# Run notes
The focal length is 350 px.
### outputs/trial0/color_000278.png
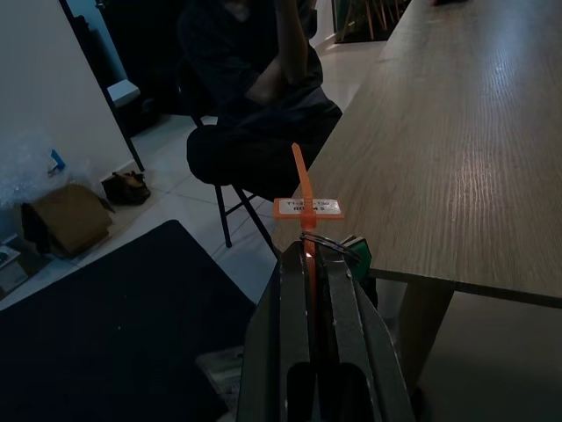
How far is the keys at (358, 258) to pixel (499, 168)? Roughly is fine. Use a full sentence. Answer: A string stretched from the keys at (358, 258) to pixel (499, 168) would measure 256 mm.
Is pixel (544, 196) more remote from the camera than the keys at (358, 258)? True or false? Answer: true
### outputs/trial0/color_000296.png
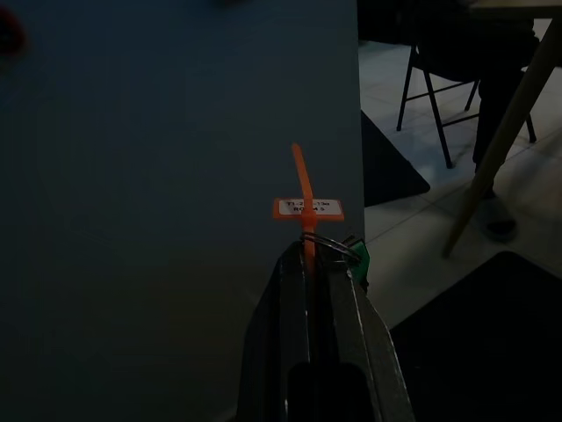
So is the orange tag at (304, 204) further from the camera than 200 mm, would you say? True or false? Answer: false
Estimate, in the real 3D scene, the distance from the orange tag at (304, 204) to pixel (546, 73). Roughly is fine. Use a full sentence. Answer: The 3D distance between the orange tag at (304, 204) and pixel (546, 73) comes to 893 mm.
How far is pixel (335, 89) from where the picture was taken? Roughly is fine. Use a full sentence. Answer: Seen from the camera, pixel (335, 89) lies at a depth of 492 mm.
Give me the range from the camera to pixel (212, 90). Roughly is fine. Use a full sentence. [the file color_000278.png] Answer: The distance between the lens and pixel (212, 90) is 941 mm.
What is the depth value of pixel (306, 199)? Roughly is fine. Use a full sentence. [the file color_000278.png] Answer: Pixel (306, 199) appears at a camera distance of 125 mm.
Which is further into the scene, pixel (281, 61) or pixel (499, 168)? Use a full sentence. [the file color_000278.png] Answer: Of the two, pixel (281, 61) and pixel (499, 168), the farther is pixel (281, 61).
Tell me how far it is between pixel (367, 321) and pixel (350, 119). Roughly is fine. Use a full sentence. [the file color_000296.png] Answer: The 3D distance between pixel (367, 321) and pixel (350, 119) comes to 494 mm.
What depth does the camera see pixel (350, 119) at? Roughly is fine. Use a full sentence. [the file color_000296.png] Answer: From where the picture was taken, pixel (350, 119) is about 534 mm away.
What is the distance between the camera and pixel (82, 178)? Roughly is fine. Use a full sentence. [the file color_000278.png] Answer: Pixel (82, 178) is at a depth of 1384 mm.
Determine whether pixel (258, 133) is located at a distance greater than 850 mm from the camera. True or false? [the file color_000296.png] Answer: false
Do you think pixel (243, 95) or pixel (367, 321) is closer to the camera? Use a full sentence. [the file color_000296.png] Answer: Between pixel (243, 95) and pixel (367, 321), the one more in the foreground is pixel (367, 321).
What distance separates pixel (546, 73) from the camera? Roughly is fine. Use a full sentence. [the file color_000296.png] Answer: The photo places pixel (546, 73) at a depth of 757 mm.
